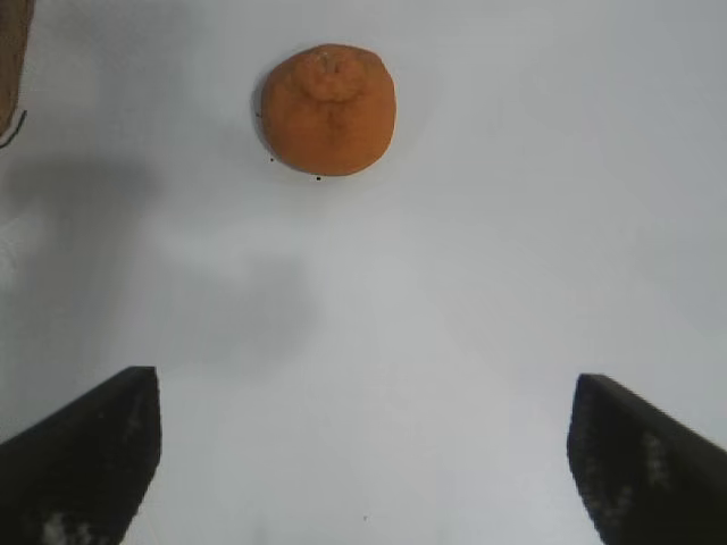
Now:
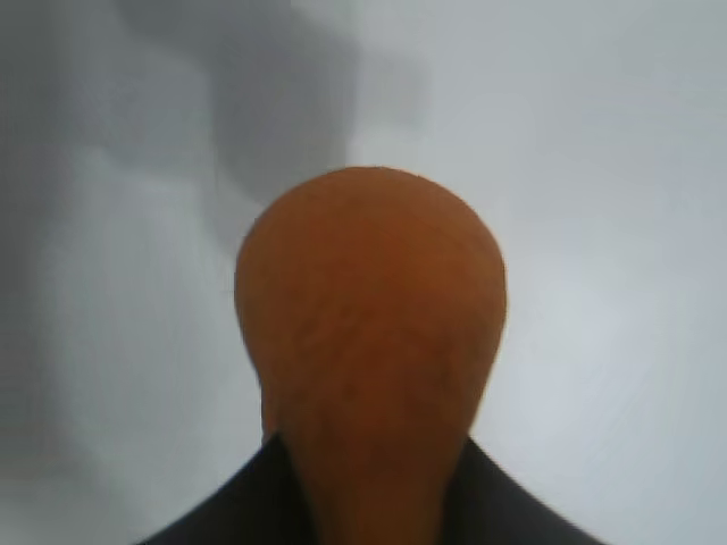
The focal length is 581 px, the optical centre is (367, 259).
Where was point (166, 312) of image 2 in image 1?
[108, 45]
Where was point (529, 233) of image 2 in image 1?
out of view
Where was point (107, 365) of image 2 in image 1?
[54, 99]
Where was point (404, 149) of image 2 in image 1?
out of view
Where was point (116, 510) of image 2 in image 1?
[63, 239]
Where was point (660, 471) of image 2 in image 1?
[576, 161]
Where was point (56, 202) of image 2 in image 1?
out of view
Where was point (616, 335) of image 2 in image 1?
[525, 35]
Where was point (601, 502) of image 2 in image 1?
[524, 195]
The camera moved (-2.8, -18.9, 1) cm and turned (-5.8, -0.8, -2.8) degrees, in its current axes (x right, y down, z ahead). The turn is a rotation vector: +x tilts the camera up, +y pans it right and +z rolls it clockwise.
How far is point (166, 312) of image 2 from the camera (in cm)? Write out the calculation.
Same point in image 1: (108, 45)
Lens distortion: small
Corrected for the turn = (108, 45) rotated by (5.8, 0.8, 2.8) degrees = (119, -36)
Disparity in y = -36 - 312 = -348 px
Pixels from centre = -36 - 259 = -295 px
Depth = (focal length × move down - pixels from centre × move ahead) / disparity = (581 × (-18.9) - (-295) × 1) / (-348) = (-10980.9 - (-295)) / (-348) = -10685.9 / (-348) = 30.7 cm
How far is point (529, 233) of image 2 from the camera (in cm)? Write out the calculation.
Same point in image 1: out of view, so can't triangulate
Depth ≈ 29.5 cm
